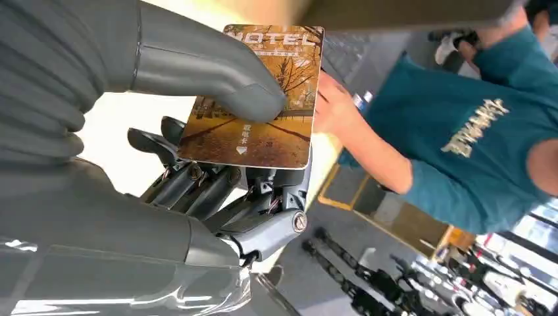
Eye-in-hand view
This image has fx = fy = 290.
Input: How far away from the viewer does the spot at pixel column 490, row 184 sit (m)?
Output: From the viewpoint of this photo, the spot at pixel column 490, row 184 is 0.695 meters away.
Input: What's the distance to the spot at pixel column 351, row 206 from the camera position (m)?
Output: The spot at pixel column 351, row 206 lies at roughly 2.735 meters from the camera.
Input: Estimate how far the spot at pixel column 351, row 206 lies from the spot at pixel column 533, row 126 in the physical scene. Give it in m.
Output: Straight-line distance, the spot at pixel column 533, row 126 to the spot at pixel column 351, row 206: 2.110 meters.
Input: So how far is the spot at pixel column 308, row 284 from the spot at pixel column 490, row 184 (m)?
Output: Going straight from the spot at pixel column 308, row 284 to the spot at pixel column 490, row 184 covers 2.255 meters.
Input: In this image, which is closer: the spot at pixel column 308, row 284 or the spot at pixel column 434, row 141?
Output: Looking at the spot at pixel column 308, row 284 and the spot at pixel column 434, row 141, the camera sits closer to the spot at pixel column 434, row 141.
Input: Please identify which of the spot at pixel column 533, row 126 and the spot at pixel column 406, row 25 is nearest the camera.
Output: Of the spot at pixel column 406, row 25 and the spot at pixel column 533, row 126, the one nearer the lens is the spot at pixel column 406, row 25.
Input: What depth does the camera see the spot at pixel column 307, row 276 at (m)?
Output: The distance from the camera to the spot at pixel column 307, row 276 is 2.563 meters.
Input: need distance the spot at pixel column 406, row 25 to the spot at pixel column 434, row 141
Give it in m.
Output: The distance separating the spot at pixel column 406, row 25 and the spot at pixel column 434, row 141 is roughly 0.632 meters.
